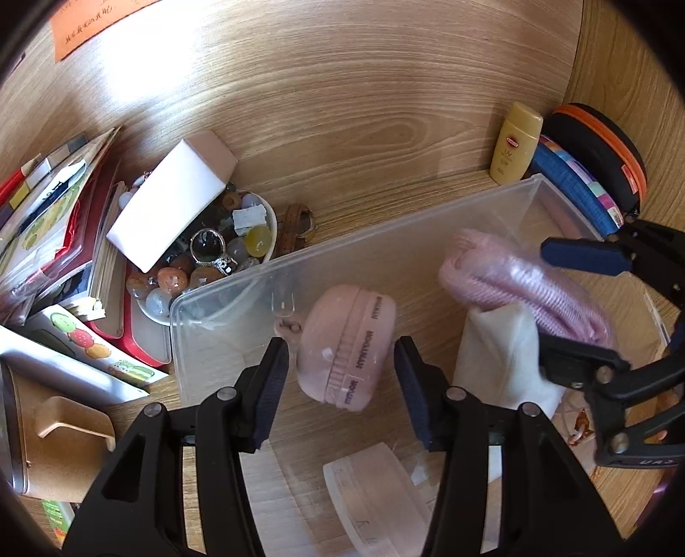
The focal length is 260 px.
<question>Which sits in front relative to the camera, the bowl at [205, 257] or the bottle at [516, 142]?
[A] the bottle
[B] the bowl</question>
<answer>[B] the bowl</answer>
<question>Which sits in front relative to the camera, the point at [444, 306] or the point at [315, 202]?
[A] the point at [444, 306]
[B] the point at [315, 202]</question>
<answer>[A] the point at [444, 306]</answer>
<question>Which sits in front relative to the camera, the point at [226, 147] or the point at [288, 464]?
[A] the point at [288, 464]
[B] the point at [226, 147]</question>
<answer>[A] the point at [288, 464]</answer>
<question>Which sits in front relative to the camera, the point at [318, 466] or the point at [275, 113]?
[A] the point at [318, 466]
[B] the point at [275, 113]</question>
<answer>[A] the point at [318, 466]</answer>
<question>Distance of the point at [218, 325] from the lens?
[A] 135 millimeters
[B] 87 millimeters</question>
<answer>[A] 135 millimeters</answer>
